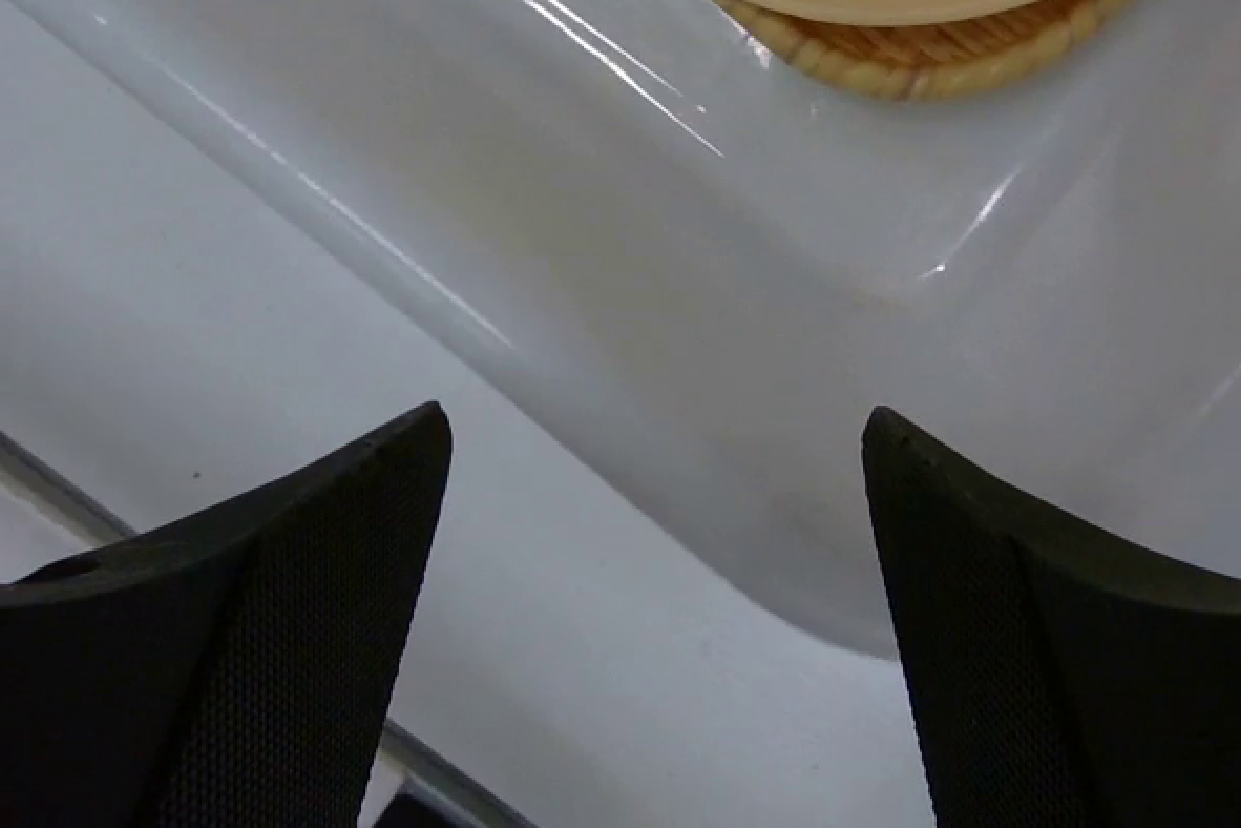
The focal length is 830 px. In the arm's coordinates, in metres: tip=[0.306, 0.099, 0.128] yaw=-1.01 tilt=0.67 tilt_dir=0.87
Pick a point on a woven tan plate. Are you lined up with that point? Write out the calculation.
Woven tan plate: at (973, 55)
Where the gripper would land if lowered vertically: (758, 295)
Gap right in the image ≈ 0.059 m
Gap up in the image ≈ 0.071 m
Image right, in the arm's axes = (cos(yaw), sin(yaw)) = (cos(-1.01), sin(-1.01)) = (0.532, -0.847)
Image up, in the arm's axes = (-sin(yaw), cos(yaw)) = (0.847, 0.532)
Move = gap right × image right + gap up × image up = 0.059 × (0.532, -0.847) + 0.071 × (0.847, 0.532) = (0.092, -0.012) m
New position = tip + move = (0.306, 0.099) + (0.092, -0.012) = (0.398, 0.087) m
Length of the move = √(0.092² + (-0.012)²) = 0.093 m
Lined up (within 0.02 m)? 0.093 ≥ 0.02, so no
